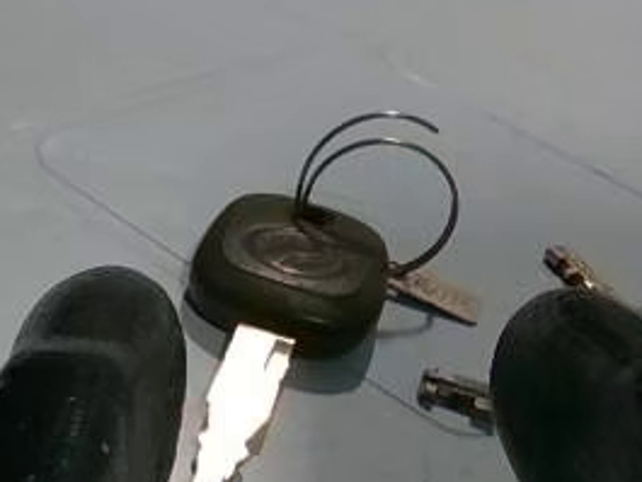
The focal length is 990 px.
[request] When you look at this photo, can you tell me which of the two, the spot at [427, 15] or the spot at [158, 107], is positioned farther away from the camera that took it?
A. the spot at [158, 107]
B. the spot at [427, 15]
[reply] B
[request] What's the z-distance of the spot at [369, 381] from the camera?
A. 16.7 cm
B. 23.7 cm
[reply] A
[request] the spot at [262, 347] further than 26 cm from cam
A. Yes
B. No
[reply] B
